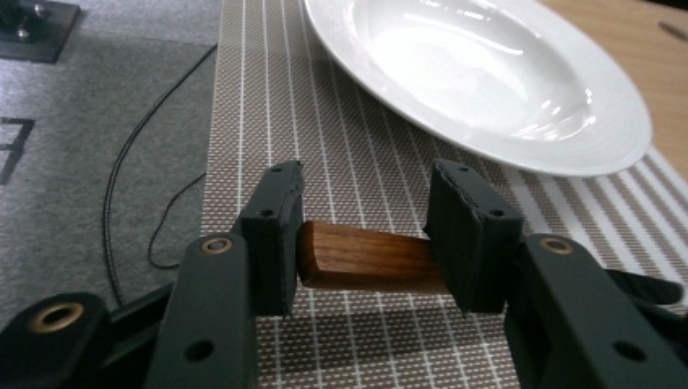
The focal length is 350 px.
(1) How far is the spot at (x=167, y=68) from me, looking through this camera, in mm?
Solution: Its depth is about 1121 millimetres.
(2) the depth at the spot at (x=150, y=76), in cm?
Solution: The depth is 108.1 centimetres.
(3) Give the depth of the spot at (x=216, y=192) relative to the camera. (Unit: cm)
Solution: 14.1 centimetres or so.
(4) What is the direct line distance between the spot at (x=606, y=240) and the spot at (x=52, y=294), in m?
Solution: 0.867 metres
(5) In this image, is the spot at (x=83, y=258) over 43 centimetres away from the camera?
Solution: yes
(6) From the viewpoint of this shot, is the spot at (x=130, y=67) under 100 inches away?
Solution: yes
